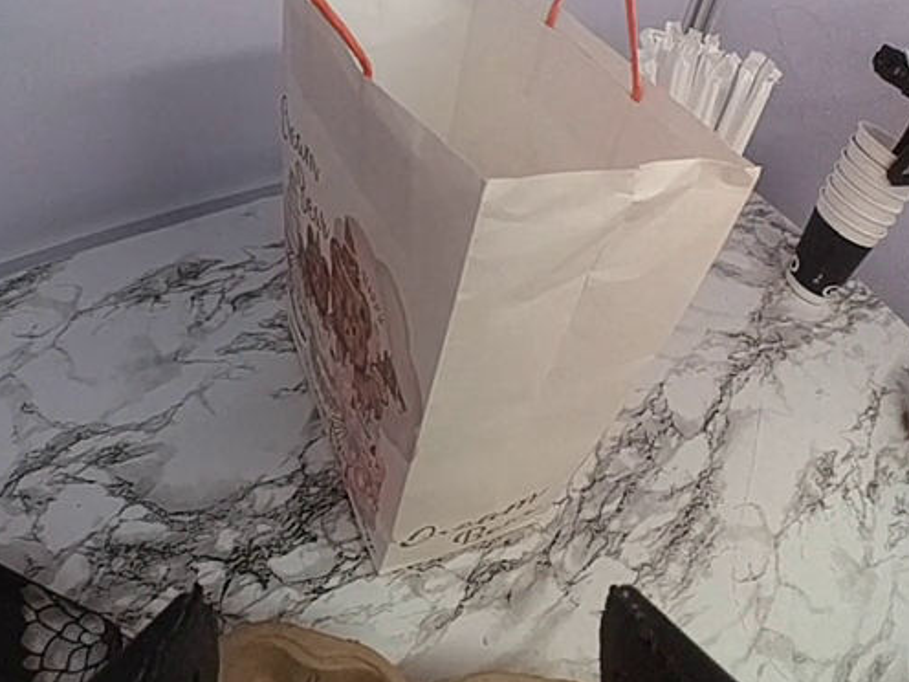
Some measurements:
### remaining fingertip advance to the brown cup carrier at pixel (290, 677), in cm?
10.6 centimeters more.

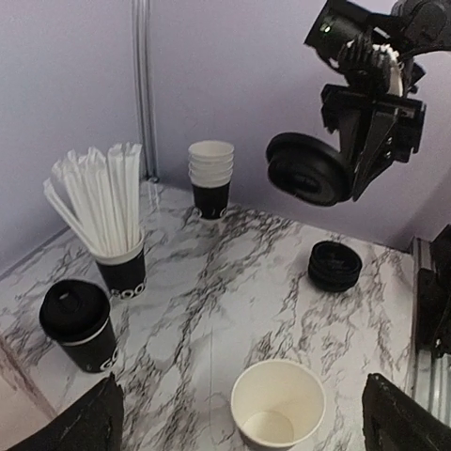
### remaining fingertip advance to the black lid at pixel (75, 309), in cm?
18.8 centimeters more.

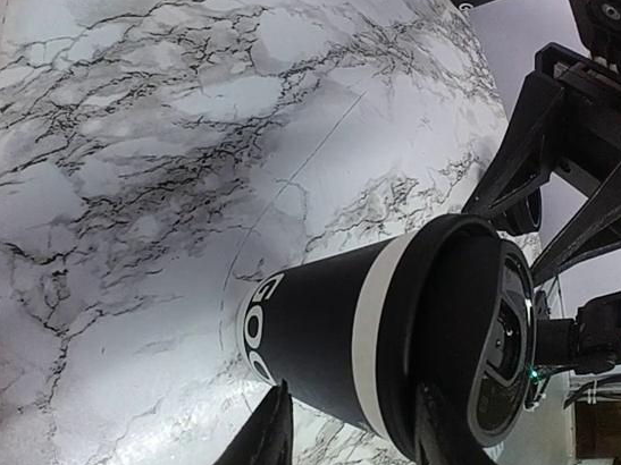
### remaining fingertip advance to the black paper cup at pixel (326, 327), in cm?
3.0 centimeters more.

